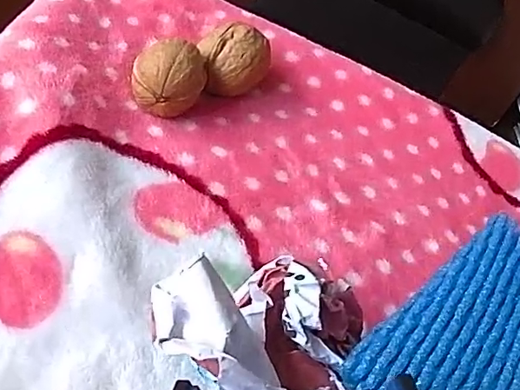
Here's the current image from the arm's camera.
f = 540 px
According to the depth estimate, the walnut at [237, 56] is 0.23 m from the camera.
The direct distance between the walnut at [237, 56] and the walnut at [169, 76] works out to 0.04 m.
